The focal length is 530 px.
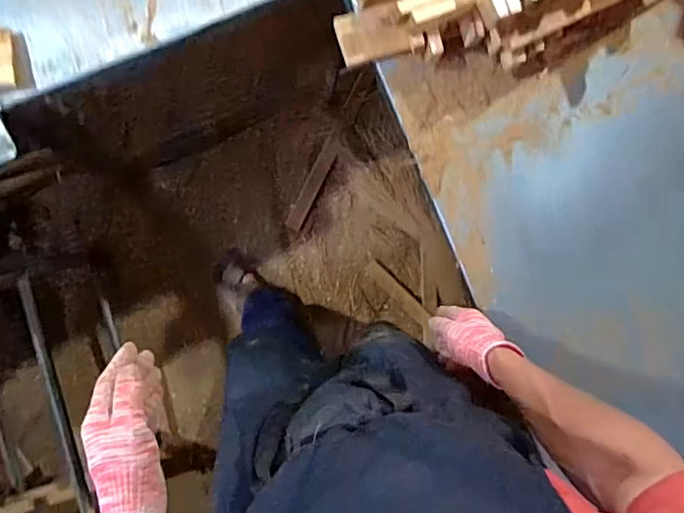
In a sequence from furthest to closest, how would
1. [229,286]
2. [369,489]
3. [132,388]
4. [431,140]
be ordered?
[229,286] → [431,140] → [132,388] → [369,489]

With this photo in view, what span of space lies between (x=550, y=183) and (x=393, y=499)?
629mm

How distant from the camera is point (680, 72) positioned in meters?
0.85

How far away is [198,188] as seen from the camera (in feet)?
4.53

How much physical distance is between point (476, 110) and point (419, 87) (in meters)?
0.10

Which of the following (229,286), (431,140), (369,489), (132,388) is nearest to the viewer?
(369,489)

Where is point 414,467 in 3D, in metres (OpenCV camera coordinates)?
(0.049, 0.142, 0.354)

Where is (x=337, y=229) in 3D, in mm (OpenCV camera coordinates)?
(-12, -74, 1419)

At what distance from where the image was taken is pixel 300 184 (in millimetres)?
1394

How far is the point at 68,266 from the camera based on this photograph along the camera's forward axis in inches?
52.52

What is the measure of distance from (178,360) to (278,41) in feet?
2.79

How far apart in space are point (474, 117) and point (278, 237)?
2.404 ft

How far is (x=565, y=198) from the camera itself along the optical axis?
2.686ft

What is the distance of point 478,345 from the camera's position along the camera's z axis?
0.68m

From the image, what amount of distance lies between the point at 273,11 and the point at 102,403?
42.11 inches

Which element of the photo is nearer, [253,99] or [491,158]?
[491,158]

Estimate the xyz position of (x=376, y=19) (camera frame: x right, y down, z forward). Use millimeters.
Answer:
(50, -337, 745)

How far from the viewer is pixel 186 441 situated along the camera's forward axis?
1350mm

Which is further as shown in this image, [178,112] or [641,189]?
[178,112]

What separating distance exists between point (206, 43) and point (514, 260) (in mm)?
944

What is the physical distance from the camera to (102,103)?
4.206 ft

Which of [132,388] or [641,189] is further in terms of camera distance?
[641,189]

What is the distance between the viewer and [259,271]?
140.4 cm
